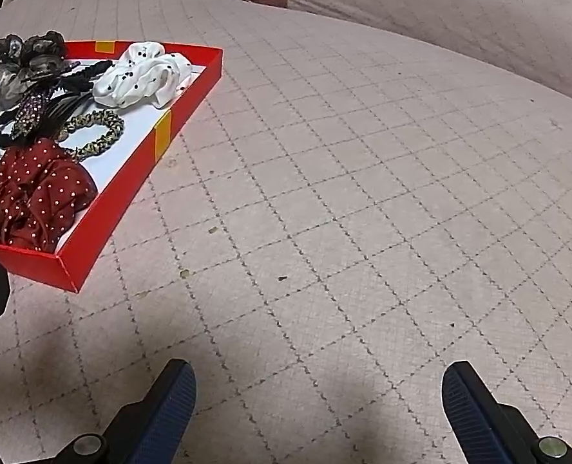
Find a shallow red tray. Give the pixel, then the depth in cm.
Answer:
(94, 245), 20.0 cm

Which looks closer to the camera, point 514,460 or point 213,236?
point 514,460

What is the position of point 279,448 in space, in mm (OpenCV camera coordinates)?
(-4, 91, 149)

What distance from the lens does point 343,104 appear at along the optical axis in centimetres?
34.6

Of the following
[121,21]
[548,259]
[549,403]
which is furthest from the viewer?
[121,21]

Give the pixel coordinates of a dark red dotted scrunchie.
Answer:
(29, 195)

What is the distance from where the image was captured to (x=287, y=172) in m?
0.273

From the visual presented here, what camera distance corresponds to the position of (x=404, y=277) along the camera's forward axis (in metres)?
0.221

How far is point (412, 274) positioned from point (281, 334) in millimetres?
88

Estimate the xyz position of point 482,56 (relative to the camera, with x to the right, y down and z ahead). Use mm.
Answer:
(303, -285, 526)

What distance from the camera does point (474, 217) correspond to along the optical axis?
0.263 metres

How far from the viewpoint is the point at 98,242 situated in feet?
0.667

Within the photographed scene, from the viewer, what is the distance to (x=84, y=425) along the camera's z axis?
0.478ft

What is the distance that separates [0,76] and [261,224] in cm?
29.9

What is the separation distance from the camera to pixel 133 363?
16.8 cm

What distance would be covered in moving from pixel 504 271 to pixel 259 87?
0.861 feet

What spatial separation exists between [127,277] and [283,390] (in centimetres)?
10.2

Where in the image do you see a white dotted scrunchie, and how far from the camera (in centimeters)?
[145, 80], 28.4 centimeters

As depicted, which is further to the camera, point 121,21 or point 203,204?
point 121,21

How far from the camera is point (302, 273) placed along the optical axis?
21.6 cm
